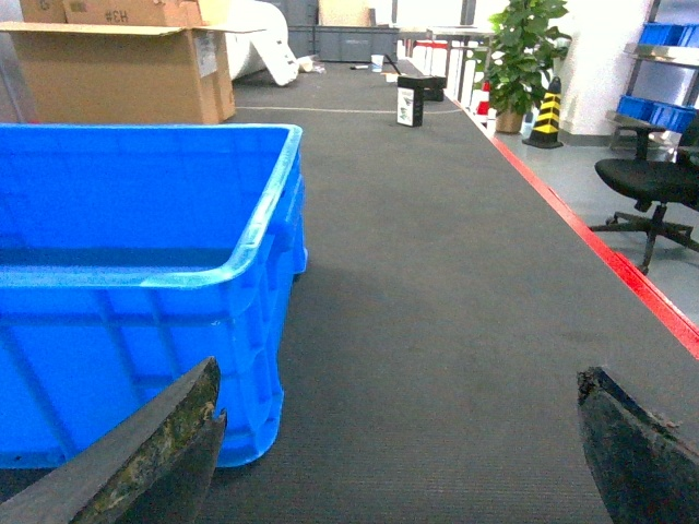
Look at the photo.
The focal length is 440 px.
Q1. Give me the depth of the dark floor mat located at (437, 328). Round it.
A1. About 47 cm.

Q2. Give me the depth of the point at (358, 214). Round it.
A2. About 73 cm.

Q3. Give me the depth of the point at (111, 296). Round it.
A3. About 24 cm.

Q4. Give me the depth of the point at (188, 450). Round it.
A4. About 8 cm.

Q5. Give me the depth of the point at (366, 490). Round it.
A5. About 31 cm.

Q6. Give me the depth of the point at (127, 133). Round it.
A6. About 50 cm.

